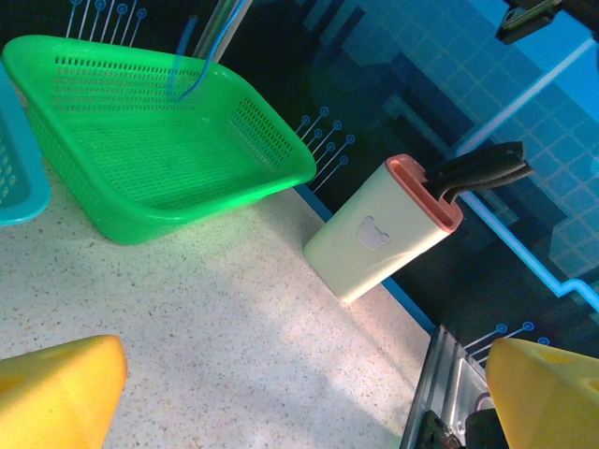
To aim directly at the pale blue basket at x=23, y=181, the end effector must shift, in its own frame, down.
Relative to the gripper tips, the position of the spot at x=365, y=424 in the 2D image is lower.
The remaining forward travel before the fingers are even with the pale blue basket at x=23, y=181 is 18.4 cm.
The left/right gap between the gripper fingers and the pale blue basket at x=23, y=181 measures 21.1 cm left.
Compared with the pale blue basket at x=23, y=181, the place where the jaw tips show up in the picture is lower.
